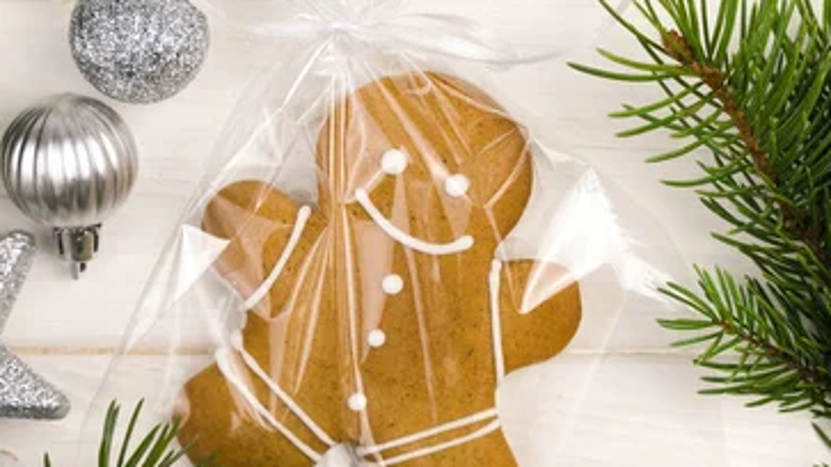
**distance from camera to the fir branch located at 811,264 in centimetres? Tell me briefly.**
About 54.0 centimetres.

**Depth reading at the gingerbread man cookie in centimetres? Tell me briefly.**
Estimated at 54.5 centimetres.

**depth of the small silver bauble located at 69,170
I need it in centimetres. Tell me briefly.**
Maybe 53.3 centimetres.

**What depth does the camera see the spot at 756,465 at in centimetres? Tell me briefly.**
It's roughly 57.3 centimetres from the lens.

**Could you estimate how far the spot at 214,275 is from the camera in centimetres? Tell me briefly.**
About 54.6 centimetres from the camera.

**What is the distance between the camera and the spot at 24,346 in centimetres? Tell me briefly.**
Somewhere near 56.8 centimetres.

**What distance separates the spot at 616,342 from the camera in centimetres? Tell me briefly.**
Its depth is about 56.2 centimetres.

